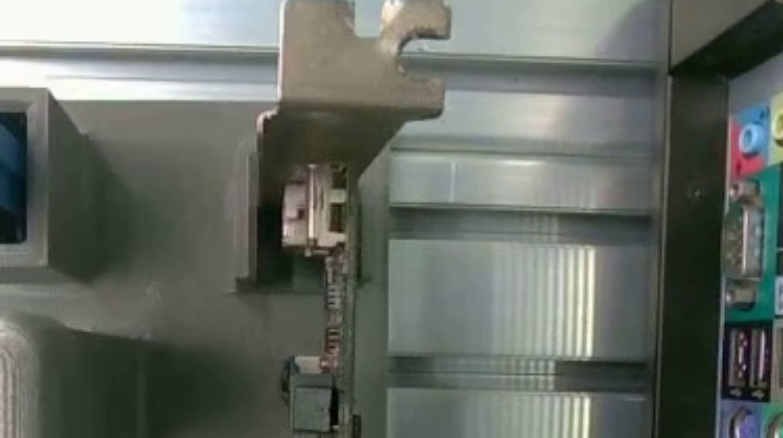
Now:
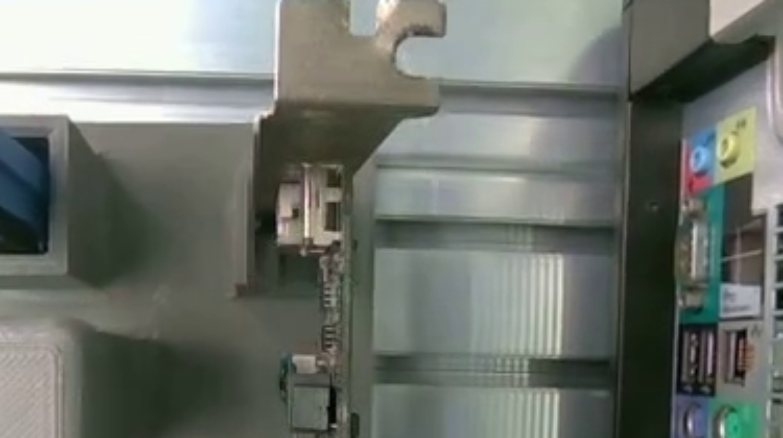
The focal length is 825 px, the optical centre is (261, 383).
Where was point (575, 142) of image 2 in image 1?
[608, 123]
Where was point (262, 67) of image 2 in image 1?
[264, 41]
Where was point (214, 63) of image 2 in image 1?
[211, 35]
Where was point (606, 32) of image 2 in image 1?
[642, 1]
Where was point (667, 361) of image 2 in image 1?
[711, 363]
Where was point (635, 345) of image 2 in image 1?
[676, 345]
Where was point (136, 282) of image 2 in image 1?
[126, 276]
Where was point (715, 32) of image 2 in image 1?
out of view
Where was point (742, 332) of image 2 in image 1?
out of view
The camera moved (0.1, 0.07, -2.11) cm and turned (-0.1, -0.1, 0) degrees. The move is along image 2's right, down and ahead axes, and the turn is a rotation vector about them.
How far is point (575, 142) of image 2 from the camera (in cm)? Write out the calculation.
Match in image 1: (608, 123)
Lens distortion: small
With the camera's turn undone = (608, 123) rotated by (0.1, 0.1, 0) degrees = (610, 121)
Disparity in x = 610 - 575 = 35 px
Pixels from centre = 610 - 261 = 349 px
Depth = (focal length * move right - pixels from centre * move ahead) / disparity = (825 * 0.1 - 349 * (-2.11)) / 35 = (82.5 - (-736.39)) / 35 = 818.89 / 35 = 23.4 cm
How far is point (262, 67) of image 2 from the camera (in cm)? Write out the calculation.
Match in image 1: (264, 41)
Lens distortion: small
With the camera's turn undone = (264, 41) rotated by (0.1, 0.1, 0) degrees = (265, 39)
Disparity in y = 39 - 67 = -28 px
Pixels from centre = 39 - 383 = -344 px
Depth = (focal length * move down - pixels from centre * move ahead) / disparity = (825 * 0.07 - (-344) * (-2.11)) / (-28) = (57.75 - 725.84) / (-28) = -668.09 / (-28) = 23.9 cm
